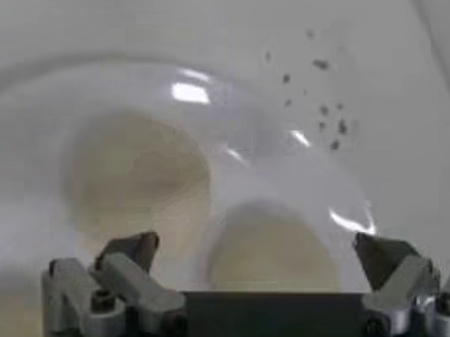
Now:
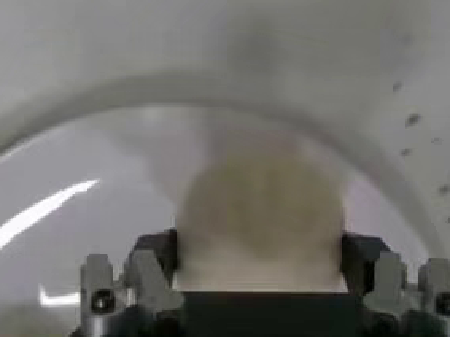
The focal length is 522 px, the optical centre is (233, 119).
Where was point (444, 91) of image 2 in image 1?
[302, 54]
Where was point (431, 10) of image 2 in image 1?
out of view
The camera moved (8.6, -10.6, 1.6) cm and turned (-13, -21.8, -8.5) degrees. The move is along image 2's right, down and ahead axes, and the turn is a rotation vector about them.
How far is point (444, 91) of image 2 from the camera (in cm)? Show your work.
In image 1: (302, 54)
Lens distortion: small
Without the rotation = (302, 54) rotated by (13, 21.8, 8.5) degrees = (560, -62)
Shift in y = -62 - 91 = -153 px
Pixels from centre = -62 - 119 = -181 px
Depth = (focal length × move down - pixels from centre × move ahead) / shift = (522 × (-10.6) - (-181) × 1.6) / (-153) = (-5533.2 - (-289.6)) / (-153) = -5243.6 / (-153) = 34.3 cm
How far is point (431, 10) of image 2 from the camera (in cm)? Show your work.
In image 1: out of view, so can't triangulate
Depth ≈ 35.0 cm
